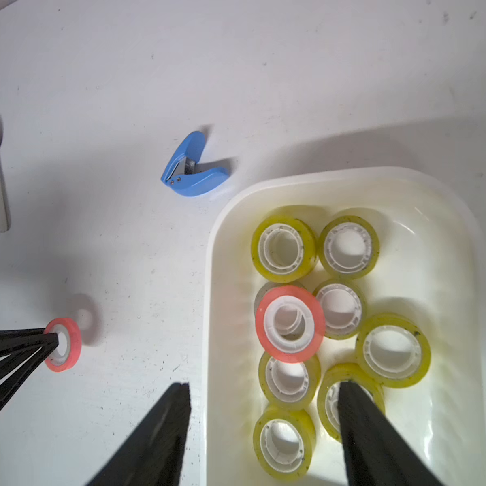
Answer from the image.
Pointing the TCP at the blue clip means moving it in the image up.
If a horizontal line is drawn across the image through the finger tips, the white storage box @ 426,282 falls above it.
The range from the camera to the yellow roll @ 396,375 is 18.7cm.
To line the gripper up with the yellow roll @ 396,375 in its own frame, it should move 9.3cm to the right and 7.3cm down.
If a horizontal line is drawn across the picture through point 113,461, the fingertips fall above it.
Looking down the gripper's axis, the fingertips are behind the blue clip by 18.7cm.
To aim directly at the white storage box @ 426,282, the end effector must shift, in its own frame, down.
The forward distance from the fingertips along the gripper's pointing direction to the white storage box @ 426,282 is 10.3cm.
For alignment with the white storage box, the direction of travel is right.
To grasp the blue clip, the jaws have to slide left.
